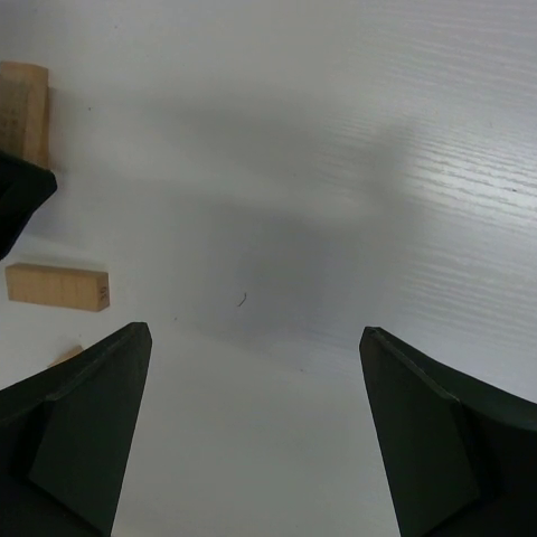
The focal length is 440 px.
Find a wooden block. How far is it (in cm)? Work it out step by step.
Location: (34, 284)
Endpoints: (55, 305), (59, 268)
Apparent span = √((59 - 55)² + (305 - 268)²) = 37 px
Real span ≈ 2.7 cm
Distance = focal length × real span / apparent span = 440 × 2.7 / 37 = 32.1 cm
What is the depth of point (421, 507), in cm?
9.5
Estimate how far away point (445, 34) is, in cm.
21.5
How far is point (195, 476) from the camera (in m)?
0.32
